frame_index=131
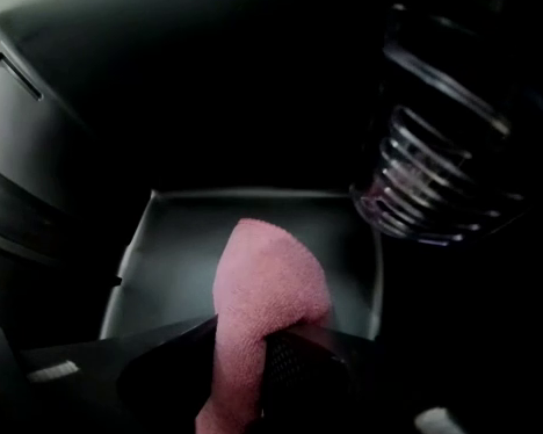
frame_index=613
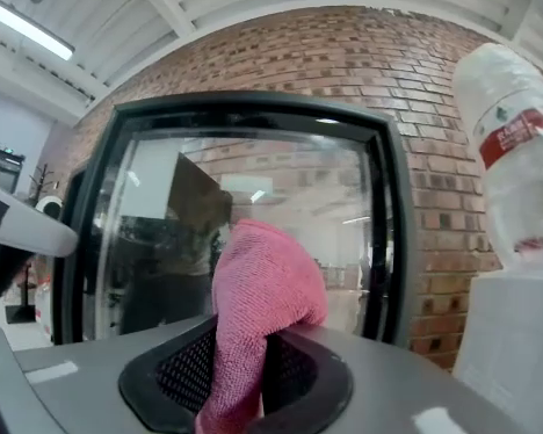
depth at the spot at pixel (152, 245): 16.7 cm.
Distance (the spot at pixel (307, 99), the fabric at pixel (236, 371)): 25.5 cm.
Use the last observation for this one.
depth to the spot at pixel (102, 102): 127.5 cm.
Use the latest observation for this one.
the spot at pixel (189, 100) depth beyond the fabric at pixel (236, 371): 9.6 cm.
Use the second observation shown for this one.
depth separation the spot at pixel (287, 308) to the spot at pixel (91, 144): 97.7 cm.
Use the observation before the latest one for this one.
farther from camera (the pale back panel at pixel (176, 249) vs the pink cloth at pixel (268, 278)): The pale back panel.
